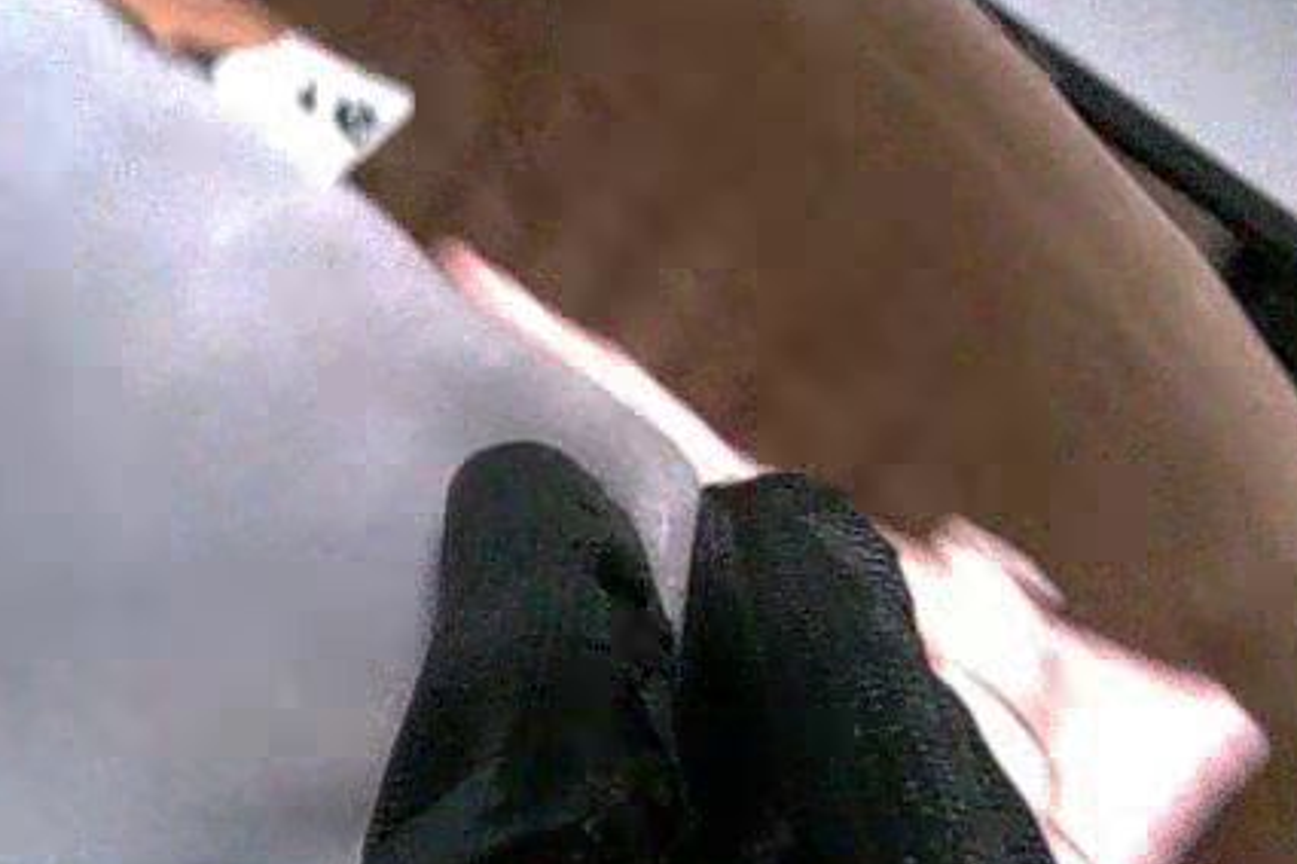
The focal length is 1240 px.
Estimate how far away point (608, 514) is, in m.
0.08
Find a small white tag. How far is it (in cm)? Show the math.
Location: (328, 111)
Edge pixels: (256, 47), (375, 147)
Apparent size = sqrt((375 - 256)^2 + (147 - 47)^2) = 155 px
True size: about 5.0 cm
Distance from the camera = focal length * true size / apparent size = 1240 * 5.0 / 155 = 40.0 cm
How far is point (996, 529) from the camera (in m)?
0.42
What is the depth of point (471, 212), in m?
0.43
